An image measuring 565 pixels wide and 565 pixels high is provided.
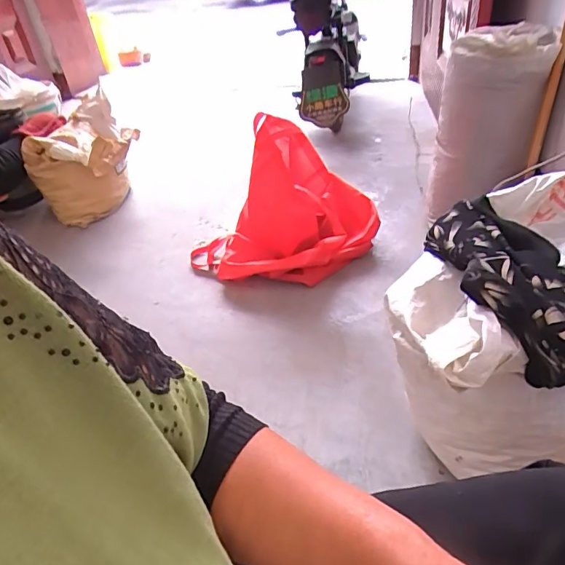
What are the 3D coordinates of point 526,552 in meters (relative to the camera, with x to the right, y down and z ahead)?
(0.173, 0.192, 0.331)

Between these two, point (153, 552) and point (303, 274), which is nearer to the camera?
point (153, 552)

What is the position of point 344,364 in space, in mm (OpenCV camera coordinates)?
(146, 192, 1093)

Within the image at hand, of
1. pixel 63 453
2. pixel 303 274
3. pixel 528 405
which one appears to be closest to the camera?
pixel 63 453

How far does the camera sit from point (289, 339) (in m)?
1.179

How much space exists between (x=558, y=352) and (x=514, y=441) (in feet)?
0.646

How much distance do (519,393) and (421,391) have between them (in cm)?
15.2

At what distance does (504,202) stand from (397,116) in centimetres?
174.7

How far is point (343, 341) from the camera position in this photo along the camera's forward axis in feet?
3.812

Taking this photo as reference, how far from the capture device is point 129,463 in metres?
0.205

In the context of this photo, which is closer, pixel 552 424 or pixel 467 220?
pixel 552 424

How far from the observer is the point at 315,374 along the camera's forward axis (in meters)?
1.099

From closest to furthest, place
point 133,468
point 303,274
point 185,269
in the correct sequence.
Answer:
point 133,468 < point 303,274 < point 185,269

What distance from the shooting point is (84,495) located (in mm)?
181

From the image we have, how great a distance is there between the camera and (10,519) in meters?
0.155

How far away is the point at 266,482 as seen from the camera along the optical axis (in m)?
0.283

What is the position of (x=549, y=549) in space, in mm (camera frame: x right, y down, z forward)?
(188, 188, 329)

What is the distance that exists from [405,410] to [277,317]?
0.439m

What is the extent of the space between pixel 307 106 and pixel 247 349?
1421 millimetres

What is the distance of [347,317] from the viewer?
48.22 inches

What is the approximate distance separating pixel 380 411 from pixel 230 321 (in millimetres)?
504

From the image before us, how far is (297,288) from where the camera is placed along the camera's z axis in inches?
54.39

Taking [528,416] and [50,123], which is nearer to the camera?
[528,416]
